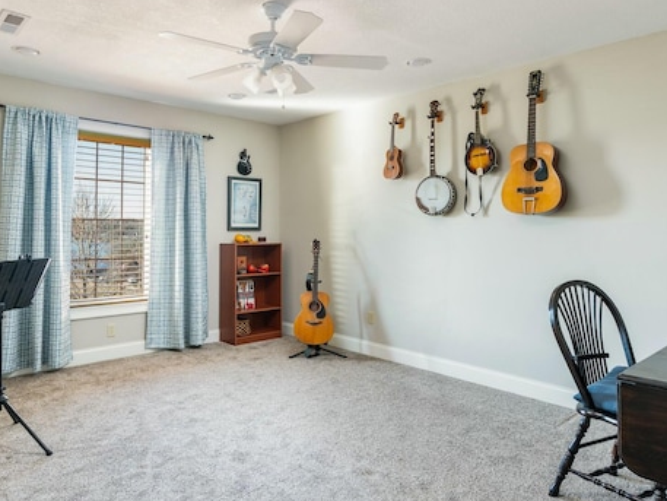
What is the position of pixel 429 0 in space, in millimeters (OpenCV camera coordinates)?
(500, -1308, 2491)

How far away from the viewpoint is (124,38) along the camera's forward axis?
290 cm

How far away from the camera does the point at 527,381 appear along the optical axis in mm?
3576

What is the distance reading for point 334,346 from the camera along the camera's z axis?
491cm

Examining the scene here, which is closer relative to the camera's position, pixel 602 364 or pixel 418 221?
pixel 602 364

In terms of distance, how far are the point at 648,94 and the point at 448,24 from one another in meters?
1.33

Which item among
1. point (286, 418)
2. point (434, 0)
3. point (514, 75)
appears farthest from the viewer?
point (514, 75)

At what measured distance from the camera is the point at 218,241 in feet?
16.5

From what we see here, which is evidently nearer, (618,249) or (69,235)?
(618,249)

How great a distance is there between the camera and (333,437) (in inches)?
109

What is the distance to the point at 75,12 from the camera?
253cm

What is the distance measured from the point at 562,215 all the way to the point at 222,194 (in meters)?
3.21

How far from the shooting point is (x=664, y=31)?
9.68ft

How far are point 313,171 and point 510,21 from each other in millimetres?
2709

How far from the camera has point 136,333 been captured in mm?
4440

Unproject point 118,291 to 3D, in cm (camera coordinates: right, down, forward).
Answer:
(-202, 38, 442)

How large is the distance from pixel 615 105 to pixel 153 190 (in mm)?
3763

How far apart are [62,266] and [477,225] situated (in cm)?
337

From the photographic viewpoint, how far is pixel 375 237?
455 centimetres

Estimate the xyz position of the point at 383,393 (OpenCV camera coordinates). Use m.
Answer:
(0.34, 1.01, 3.52)

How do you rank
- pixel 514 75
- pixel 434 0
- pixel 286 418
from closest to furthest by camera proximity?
1. pixel 434 0
2. pixel 286 418
3. pixel 514 75

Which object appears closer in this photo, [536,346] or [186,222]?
[536,346]

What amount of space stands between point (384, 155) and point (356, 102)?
582mm
